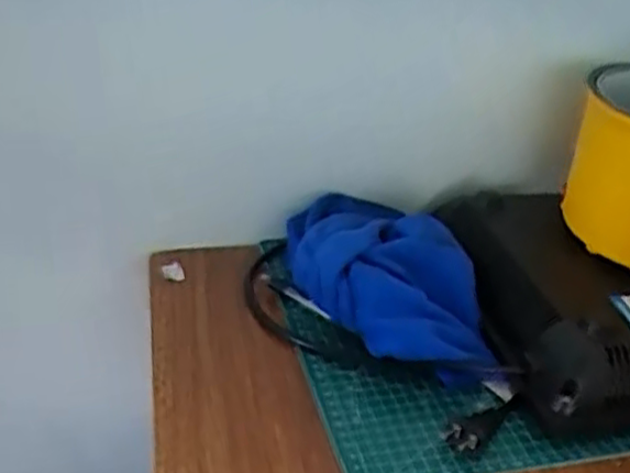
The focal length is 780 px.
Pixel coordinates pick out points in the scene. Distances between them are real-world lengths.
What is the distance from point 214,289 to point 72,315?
0.302 meters

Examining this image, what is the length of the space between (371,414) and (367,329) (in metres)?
0.065

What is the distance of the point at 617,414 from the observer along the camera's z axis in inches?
21.09

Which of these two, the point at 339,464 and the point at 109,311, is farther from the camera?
the point at 109,311

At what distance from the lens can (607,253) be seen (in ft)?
2.042

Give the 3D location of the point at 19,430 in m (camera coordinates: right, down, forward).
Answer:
(-0.398, 0.261, 1.043)

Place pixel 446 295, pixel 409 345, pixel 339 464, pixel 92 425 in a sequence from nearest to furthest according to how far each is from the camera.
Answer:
pixel 339 464 → pixel 409 345 → pixel 446 295 → pixel 92 425

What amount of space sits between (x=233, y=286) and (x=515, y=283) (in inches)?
9.65

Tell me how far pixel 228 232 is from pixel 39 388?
1.316 feet

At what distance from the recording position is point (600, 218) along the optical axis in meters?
0.623

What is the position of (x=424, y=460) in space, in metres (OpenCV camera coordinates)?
(0.071, 0.144, 0.502)

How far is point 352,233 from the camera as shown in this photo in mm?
618

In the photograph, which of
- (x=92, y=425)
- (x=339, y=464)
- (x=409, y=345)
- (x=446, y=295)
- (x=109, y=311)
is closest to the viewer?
(x=339, y=464)

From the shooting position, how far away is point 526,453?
20.19 inches

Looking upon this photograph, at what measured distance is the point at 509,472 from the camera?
50.2 centimetres

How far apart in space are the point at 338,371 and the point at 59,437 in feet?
2.088

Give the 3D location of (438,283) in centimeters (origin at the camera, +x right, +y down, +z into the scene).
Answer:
(9.8, 3.7, 62.1)

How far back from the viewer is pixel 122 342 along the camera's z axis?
0.929m

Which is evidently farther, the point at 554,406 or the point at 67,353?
the point at 67,353

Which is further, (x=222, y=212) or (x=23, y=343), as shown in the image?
(x=23, y=343)

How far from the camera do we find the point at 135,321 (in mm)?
886

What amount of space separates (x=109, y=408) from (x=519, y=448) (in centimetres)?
66.7

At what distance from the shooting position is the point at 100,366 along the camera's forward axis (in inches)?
38.18
